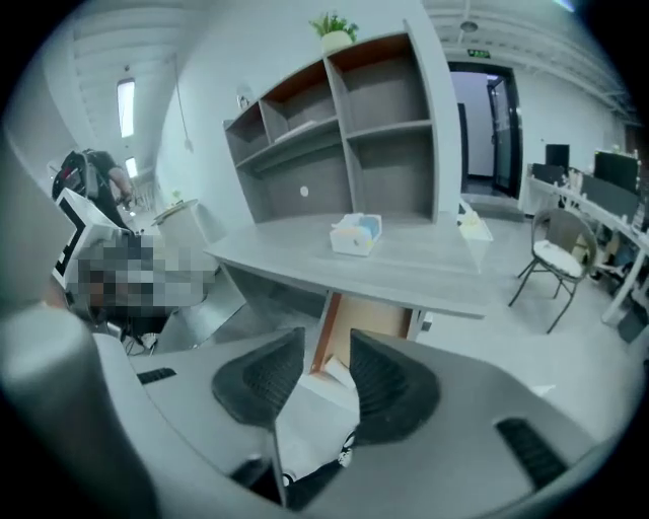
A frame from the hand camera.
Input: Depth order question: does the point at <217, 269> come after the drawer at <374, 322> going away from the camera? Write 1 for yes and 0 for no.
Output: 1
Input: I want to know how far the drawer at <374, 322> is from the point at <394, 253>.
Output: 15.6 centimeters
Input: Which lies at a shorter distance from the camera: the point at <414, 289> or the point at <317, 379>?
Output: the point at <414, 289>
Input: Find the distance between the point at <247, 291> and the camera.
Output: 79.2 centimeters
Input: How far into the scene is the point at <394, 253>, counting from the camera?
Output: 29.1 centimeters
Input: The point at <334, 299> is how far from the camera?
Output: 33.5 centimeters
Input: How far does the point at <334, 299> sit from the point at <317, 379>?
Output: 19.2 centimeters
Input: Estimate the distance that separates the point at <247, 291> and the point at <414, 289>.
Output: 83.5 centimeters
